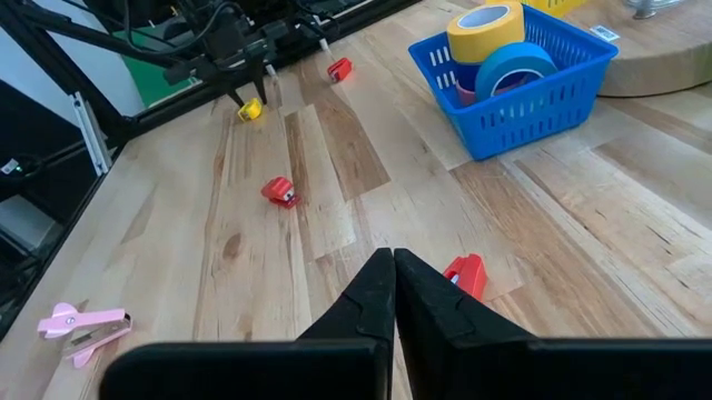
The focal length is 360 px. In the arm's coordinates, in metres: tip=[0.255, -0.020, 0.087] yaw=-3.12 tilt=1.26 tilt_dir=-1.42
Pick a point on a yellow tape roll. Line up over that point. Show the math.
Yellow tape roll: pixel (487, 28)
Spot straight below the gripper: (463, 394)
Offset right in the image ≈ 0.084 m
Offset up in the image ≈ 0.225 m
Image right, in the arm's axes = (cos(yaw), sin(yaw)) = (cos(-3.12), sin(-3.12)) = (-1.000, -0.022)
Image up, in the arm's axes = (-sin(yaw), cos(yaw)) = (0.022, -1.000)
Move = offset right × image right + offset up × image up = 0.084 × (-1.000, -0.022) + 0.225 × (0.022, -1.000) = (-0.079, -0.227) m
New position = tip + move = (0.255, -0.020) + (-0.079, -0.227) = (0.176, -0.247) m
Length of the move = √((-0.079)² + (-0.227)²) = 0.240 m
Lined up before the move (within 0.02 m)? 0.240 ≥ 0.02, so no
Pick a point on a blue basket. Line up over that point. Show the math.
Blue basket: pixel (547, 106)
Spot straight below the gripper: (463, 394)
Offset right in the image ≈ 0.102 m
Offset up in the image ≈ 0.164 m
Image right, in the arm's axes = (cos(yaw), sin(yaw)) = (cos(-3.12), sin(-3.12)) = (-1.000, -0.022)
Image up, in the arm's axes = (-sin(yaw), cos(yaw)) = (0.022, -1.000)
Move = offset right × image right + offset up × image up = 0.102 × (-1.000, -0.022) + 0.164 × (0.022, -1.000) = (-0.098, -0.166) m
New position = tip + move = (0.255, -0.020) + (-0.098, -0.166) = (0.157, -0.186) m
Length of the move = √((-0.098)² + (-0.166)²) = 0.193 m
Lined up before the move (within 0.02 m)? 0.193 ≥ 0.02, so no
